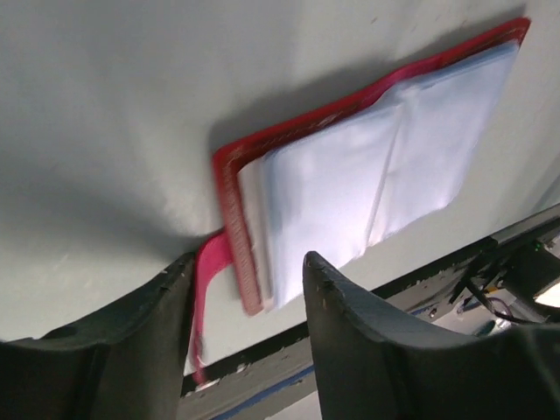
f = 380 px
[request] Report the point-to-point distance between point <465, 171> and point <307, 185>. In millimetres, please. A rough figure will do.
[reply] The distance from point <465, 171> to point <307, 185> is 123 millimetres.
[request] So how far away from us is point <465, 171> in this picture, in millimetres? A rough figure will do.
[reply] In camera coordinates, point <465, 171> has a depth of 222 millimetres.
[request] Quick sanity check: point <354, 401> more than 40 millimetres out from the camera? Answer yes or no.
[reply] yes
[request] Quick check: how far is point <235, 136> from point <354, 401>, in millimetres? A rough figure will do.
[reply] Going straight from point <235, 136> to point <354, 401> covers 83 millimetres.
[request] Work out how far point <307, 185> is from the camera's viewpoint. In millimetres, please. A rough figure will do.
[reply] Point <307, 185> lies at roughly 144 millimetres from the camera.
[request] point <338, 362> further than 40 millimetres from cam
Answer yes or no.
[reply] yes
